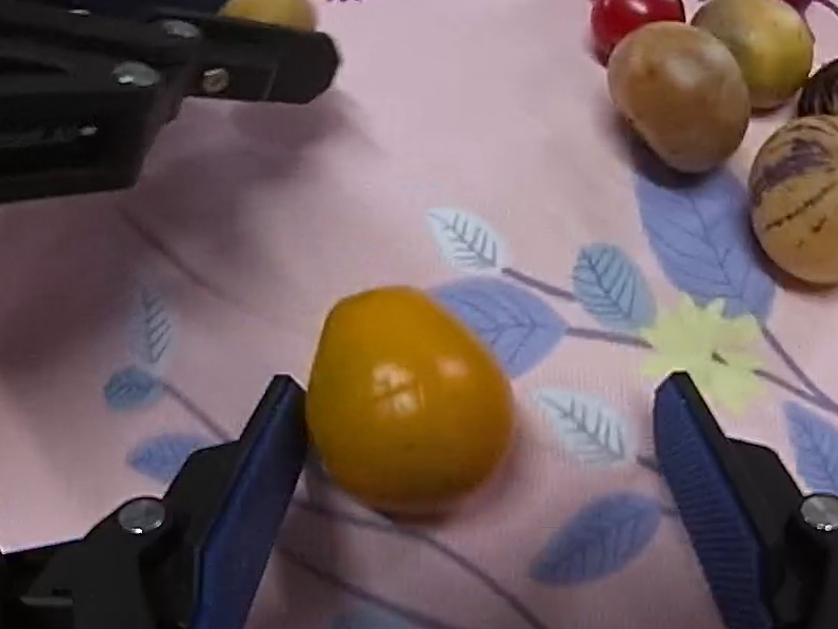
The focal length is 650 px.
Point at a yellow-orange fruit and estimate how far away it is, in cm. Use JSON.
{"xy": [410, 396], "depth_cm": 10.3}
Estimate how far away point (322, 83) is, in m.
0.151
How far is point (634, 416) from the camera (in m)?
0.134
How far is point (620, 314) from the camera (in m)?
0.149
